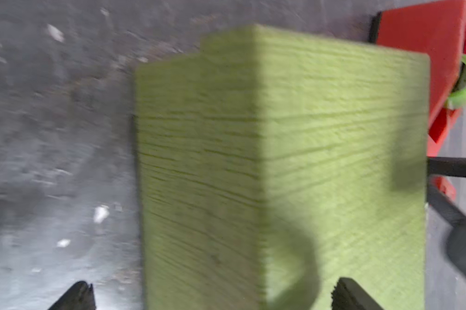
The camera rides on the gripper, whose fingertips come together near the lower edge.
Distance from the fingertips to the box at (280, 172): 1.7 in.
